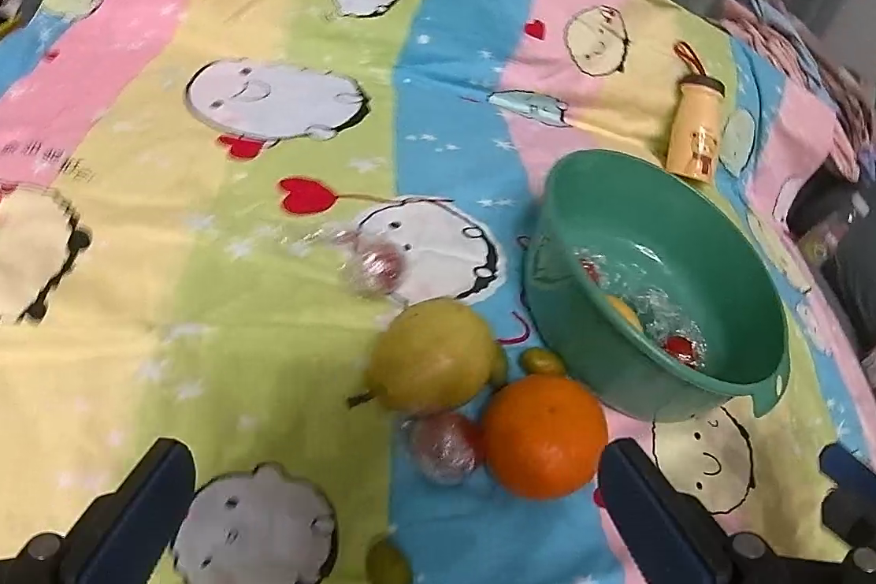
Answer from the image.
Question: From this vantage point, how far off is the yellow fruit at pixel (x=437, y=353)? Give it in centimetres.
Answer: 21.8 cm or so.

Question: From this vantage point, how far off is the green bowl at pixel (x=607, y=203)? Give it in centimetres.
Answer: 35.5 cm or so.

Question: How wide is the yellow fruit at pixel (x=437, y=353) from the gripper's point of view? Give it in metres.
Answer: About 0.055 m.

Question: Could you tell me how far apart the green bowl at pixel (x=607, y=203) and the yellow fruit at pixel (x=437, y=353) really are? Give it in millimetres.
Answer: It's about 226 mm.

